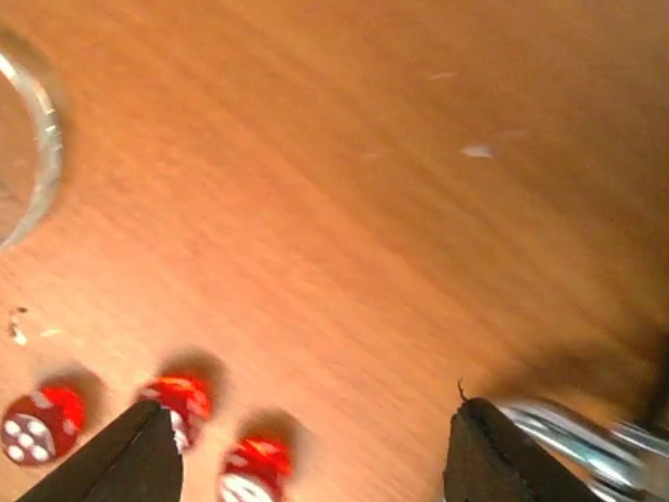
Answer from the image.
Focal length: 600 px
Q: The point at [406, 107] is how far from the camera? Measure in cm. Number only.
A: 14.8
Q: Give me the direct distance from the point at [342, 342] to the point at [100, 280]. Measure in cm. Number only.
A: 6.8
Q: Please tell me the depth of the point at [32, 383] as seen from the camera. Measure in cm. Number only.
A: 16.9
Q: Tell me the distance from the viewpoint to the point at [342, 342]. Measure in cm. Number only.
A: 16.0
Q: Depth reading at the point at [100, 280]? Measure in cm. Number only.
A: 16.2
